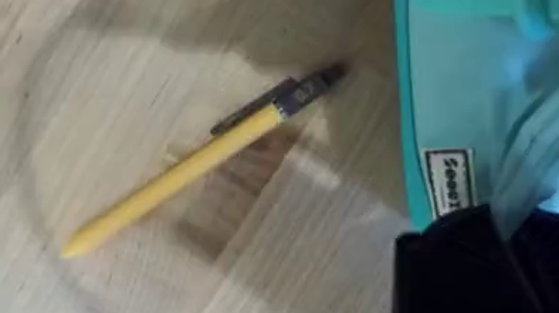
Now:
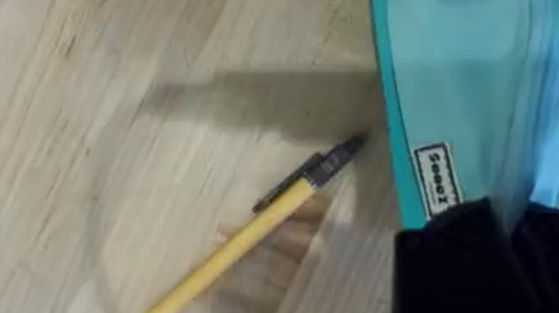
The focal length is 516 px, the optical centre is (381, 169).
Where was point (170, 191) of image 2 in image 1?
[117, 98]
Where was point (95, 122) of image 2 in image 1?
[30, 4]
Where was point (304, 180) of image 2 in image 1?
[272, 107]
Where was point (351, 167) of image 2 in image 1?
[324, 100]
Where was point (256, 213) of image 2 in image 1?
[214, 135]
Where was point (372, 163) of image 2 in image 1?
[347, 99]
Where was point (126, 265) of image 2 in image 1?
[59, 175]
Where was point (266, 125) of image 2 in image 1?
[234, 38]
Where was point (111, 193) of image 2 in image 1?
[45, 91]
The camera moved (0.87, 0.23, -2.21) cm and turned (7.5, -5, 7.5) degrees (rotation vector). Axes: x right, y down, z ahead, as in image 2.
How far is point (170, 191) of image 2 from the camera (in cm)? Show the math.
Same point in image 1: (117, 98)
Lens distortion: small
Corrected for the turn = (117, 98) rotated by (-7.5, 5, -7.5) degrees = (170, 198)
Disparity in y = 198 - 191 = 7 px, too small to triangulate
Depth by eye ≈ 25.6 cm
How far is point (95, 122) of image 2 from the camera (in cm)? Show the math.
Same point in image 1: (30, 4)
Lens distortion: small
Corrected for the turn = (30, 4) rotated by (-7.5, 5, -7.5) degrees = (88, 122)
Disparity in x = 88 - 95 = -7 px, too small to triangulate
Depth by eye ≈ 25.1 cm
